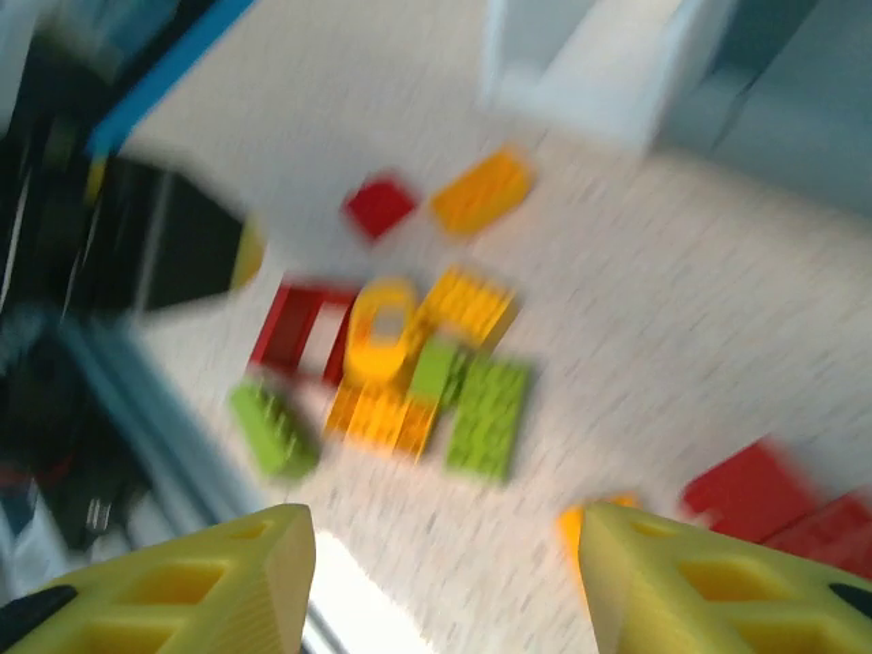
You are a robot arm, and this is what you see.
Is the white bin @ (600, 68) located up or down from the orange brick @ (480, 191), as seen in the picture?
Up
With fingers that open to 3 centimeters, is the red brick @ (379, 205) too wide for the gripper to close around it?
Yes
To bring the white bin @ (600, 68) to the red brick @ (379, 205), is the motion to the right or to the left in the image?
Left
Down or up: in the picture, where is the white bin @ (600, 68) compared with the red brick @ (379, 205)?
Up
